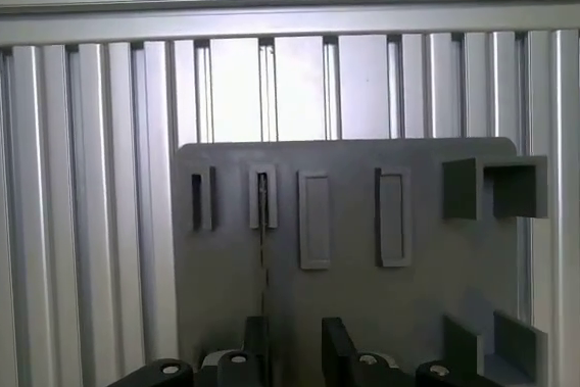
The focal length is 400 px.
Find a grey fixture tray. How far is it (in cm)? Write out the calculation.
Location: (392, 232)
Endpoints: (176, 291), (515, 284)
Span in the image = sqrt((515 - 176)^2 + (291 - 284)^2) = 339 px
Actual span: about 20.8 cm
Distance from the camera = focal length * actual span / span in the image = 400 * 20.8 / 339 = 24.5 cm
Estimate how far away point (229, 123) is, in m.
0.248
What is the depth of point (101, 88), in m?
0.247
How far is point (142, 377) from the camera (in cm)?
9.6
